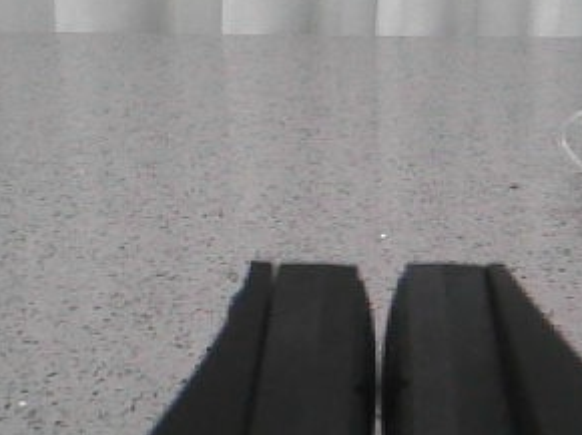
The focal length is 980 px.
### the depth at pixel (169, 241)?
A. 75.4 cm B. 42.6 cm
B.

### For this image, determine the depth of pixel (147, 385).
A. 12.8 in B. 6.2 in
A.

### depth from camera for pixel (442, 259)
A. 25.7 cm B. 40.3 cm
B.

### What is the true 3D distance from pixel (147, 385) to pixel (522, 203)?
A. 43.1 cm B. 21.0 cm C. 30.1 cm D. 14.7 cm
B.

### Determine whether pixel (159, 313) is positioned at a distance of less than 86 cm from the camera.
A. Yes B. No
A.

